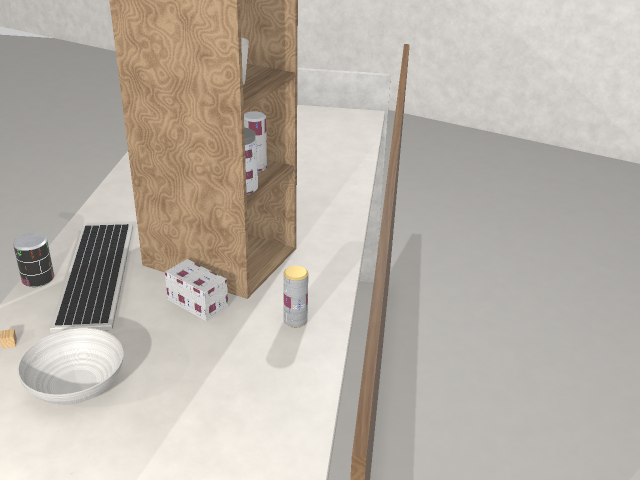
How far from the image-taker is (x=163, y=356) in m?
1.54

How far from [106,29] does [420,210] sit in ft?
10.40

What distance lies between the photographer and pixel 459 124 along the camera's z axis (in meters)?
4.56

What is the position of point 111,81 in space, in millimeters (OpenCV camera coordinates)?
(-1419, -1079, 5068)

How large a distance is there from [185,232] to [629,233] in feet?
8.26

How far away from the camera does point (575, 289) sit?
3105 mm

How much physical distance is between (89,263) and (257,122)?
21.44 inches

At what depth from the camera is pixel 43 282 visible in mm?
1738

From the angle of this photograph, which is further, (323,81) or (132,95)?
(323,81)

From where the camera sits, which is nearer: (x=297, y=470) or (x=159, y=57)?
(x=297, y=470)

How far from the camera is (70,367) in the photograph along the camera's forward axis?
1501mm

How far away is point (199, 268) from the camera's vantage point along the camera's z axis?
1682 millimetres

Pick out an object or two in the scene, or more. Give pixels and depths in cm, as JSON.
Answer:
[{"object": "box", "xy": [196, 289], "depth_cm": 161.8}, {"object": "can", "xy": [33, 259], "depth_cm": 169.8}]

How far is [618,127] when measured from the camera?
4113 millimetres

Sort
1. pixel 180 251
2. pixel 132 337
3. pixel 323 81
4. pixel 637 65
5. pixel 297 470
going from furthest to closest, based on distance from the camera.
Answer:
pixel 637 65, pixel 323 81, pixel 180 251, pixel 132 337, pixel 297 470

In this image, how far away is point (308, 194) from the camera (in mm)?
2157

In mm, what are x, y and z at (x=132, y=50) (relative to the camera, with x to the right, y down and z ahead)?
(-384, -388, 1525)

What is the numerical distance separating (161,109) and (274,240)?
493 millimetres
